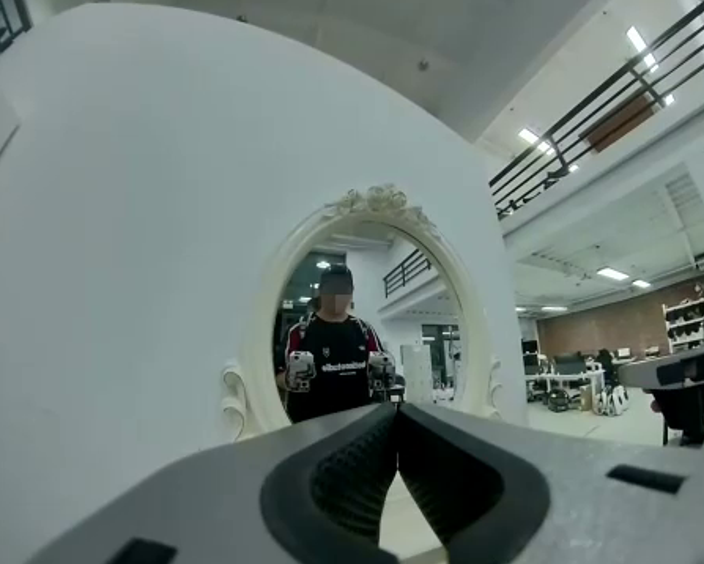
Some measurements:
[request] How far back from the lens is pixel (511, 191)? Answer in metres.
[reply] 2.73 m
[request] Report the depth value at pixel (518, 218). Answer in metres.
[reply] 2.40 m
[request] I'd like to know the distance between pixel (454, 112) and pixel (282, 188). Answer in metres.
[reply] 4.60 m
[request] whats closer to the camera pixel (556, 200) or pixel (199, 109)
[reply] pixel (199, 109)
